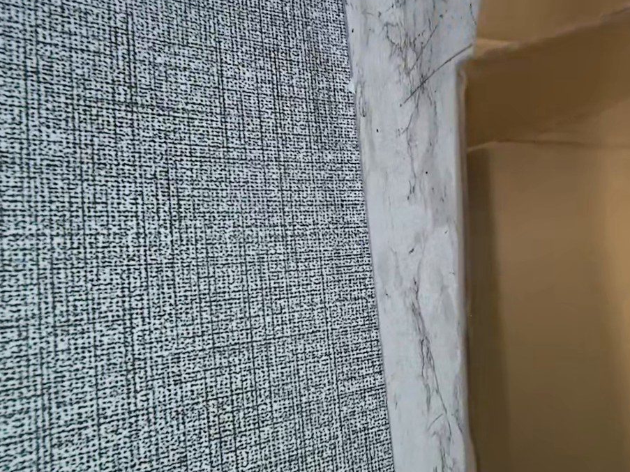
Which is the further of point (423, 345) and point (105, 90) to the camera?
point (105, 90)

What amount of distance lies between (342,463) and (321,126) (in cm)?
30.7

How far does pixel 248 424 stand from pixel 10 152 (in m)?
0.26

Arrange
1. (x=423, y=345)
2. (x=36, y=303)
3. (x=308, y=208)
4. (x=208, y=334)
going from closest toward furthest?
1. (x=423, y=345)
2. (x=36, y=303)
3. (x=208, y=334)
4. (x=308, y=208)

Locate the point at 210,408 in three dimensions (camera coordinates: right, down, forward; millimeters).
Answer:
(-78, 133, 428)

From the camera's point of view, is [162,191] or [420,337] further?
[162,191]

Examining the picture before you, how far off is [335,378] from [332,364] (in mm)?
13

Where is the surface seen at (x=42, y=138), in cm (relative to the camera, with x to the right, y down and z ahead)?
(-18.8, -6.7, 42.8)

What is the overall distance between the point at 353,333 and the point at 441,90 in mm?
238

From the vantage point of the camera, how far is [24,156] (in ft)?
1.38

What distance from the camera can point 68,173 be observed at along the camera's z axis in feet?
1.41

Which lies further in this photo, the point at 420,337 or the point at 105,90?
the point at 105,90

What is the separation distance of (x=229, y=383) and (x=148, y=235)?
13.1 cm

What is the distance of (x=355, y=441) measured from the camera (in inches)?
17.88

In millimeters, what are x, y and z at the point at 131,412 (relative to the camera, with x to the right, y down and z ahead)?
(-129, 125, 412)

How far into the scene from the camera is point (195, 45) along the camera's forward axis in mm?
478

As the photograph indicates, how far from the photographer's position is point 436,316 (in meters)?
0.35

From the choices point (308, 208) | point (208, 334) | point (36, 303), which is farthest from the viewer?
point (308, 208)

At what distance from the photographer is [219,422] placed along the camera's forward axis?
428 millimetres

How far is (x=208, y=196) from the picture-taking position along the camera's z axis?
0.46 metres

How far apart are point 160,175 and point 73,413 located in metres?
0.18

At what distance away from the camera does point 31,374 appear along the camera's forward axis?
1.305 ft

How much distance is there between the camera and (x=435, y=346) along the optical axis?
354 mm
